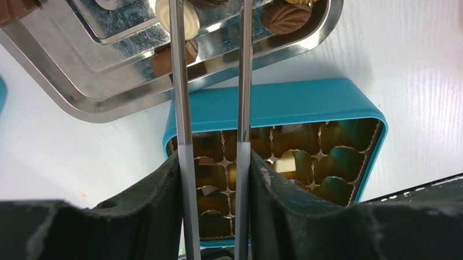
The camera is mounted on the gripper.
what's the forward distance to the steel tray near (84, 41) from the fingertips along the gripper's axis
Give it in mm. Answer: 104 millimeters
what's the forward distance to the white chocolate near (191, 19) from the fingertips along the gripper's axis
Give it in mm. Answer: 100 millimeters
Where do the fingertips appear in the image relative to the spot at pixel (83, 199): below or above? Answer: above
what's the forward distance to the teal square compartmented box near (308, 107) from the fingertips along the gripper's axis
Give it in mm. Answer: 55 millimeters
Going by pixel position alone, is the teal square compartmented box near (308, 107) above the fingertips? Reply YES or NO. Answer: YES
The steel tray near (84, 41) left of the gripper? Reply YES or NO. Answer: YES
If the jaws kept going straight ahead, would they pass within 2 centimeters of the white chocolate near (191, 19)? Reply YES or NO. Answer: NO
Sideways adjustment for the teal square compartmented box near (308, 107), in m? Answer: right by 0.074 meters
